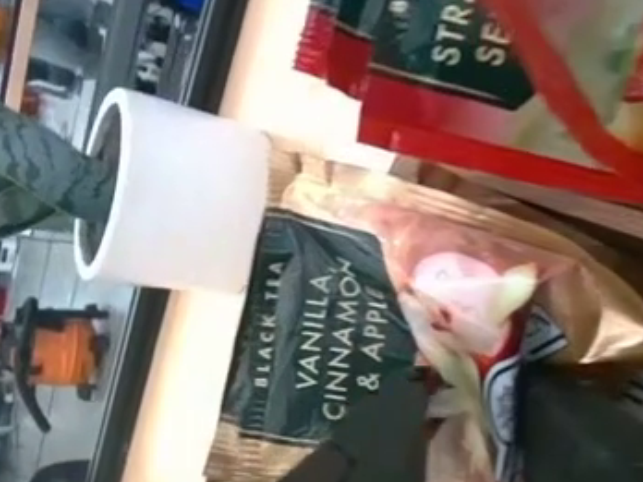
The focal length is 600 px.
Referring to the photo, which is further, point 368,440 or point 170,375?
point 170,375

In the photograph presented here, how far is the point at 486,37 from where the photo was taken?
81mm

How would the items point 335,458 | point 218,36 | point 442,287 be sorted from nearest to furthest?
point 335,458 → point 442,287 → point 218,36

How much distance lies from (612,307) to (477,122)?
33 mm

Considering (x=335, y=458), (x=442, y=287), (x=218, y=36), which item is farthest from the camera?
(x=218, y=36)

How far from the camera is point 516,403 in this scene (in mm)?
88

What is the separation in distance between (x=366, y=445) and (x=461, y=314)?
1.04 inches

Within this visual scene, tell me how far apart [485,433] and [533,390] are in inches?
0.40

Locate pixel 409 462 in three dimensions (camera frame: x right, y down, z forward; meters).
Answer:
(0.011, 0.027, 0.071)

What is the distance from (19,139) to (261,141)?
0.102 metres

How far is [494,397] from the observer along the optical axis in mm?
87

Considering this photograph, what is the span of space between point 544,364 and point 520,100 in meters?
0.039

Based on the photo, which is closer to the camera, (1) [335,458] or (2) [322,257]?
(1) [335,458]

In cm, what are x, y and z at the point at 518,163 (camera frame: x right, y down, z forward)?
(2.8, -1.1, 8.3)

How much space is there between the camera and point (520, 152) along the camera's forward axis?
82mm

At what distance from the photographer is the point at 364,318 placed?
0.335ft

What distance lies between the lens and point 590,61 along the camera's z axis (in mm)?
78

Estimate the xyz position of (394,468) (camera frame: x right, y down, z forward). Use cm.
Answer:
(0.8, 2.6, 6.6)

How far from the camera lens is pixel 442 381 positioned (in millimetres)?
93

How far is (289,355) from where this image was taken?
0.103 m

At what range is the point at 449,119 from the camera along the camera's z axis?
8.4 centimetres

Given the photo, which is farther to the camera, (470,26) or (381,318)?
(381,318)
